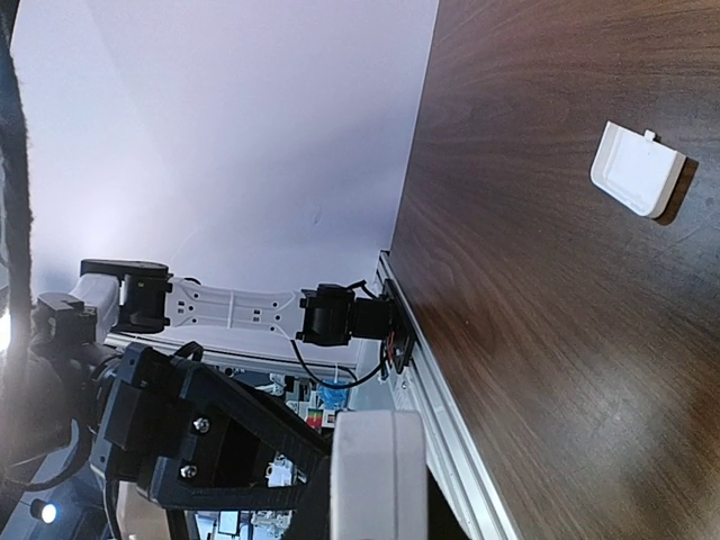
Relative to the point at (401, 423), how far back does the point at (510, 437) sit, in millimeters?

174 millimetres.

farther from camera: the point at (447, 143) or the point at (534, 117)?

The point at (447, 143).

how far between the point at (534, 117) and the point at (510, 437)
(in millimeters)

244 millimetres.

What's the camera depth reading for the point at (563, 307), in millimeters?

215 millimetres.

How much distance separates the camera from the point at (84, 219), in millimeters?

679 millimetres.

